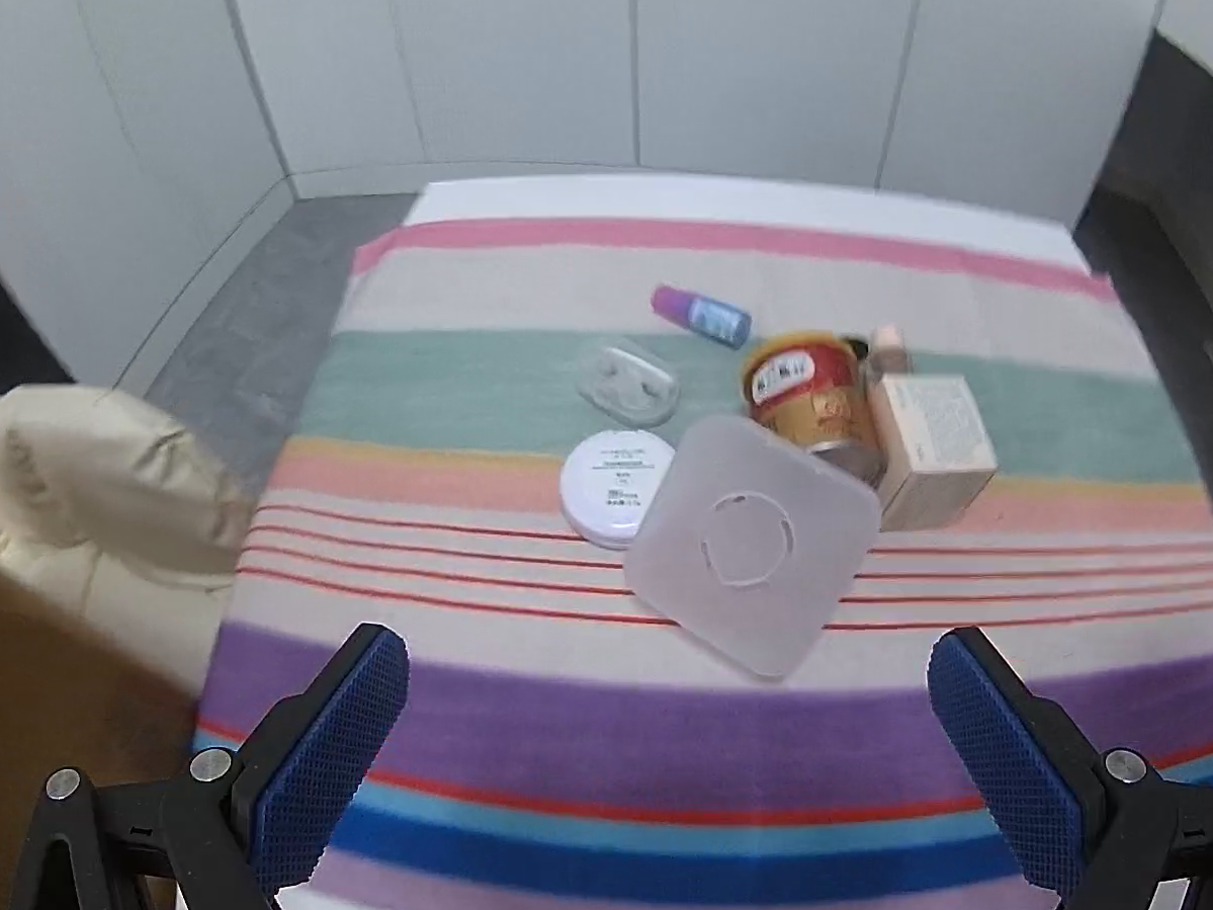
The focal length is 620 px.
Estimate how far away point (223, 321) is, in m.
1.037
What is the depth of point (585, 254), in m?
0.386
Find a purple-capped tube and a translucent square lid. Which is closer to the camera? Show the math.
Purple-capped tube: at (704, 314), depth ≈ 33.2 cm
Translucent square lid: at (753, 545), depth ≈ 22.2 cm
Compare the depths: 22.2 < 33.2
Closer: translucent square lid
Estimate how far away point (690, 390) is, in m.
0.322
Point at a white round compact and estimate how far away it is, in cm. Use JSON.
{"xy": [616, 486], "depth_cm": 26.9}
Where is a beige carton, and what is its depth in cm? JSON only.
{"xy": [937, 448], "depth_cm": 24.0}
